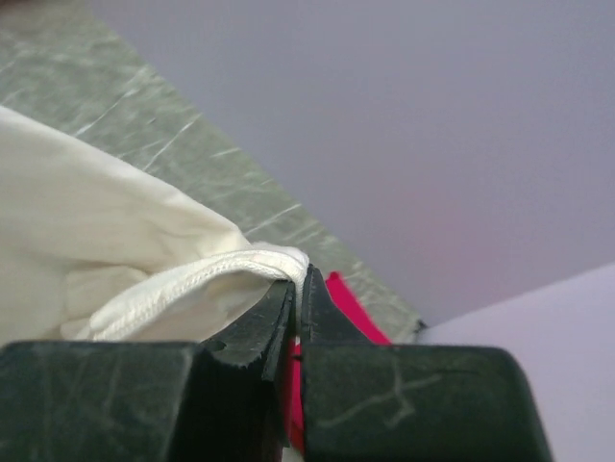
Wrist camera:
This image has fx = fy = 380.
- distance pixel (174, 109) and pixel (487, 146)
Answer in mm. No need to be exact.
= 506
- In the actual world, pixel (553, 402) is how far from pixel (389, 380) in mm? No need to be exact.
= 525
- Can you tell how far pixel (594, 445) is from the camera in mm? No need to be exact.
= 375
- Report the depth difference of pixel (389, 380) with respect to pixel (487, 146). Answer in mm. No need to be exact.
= -466
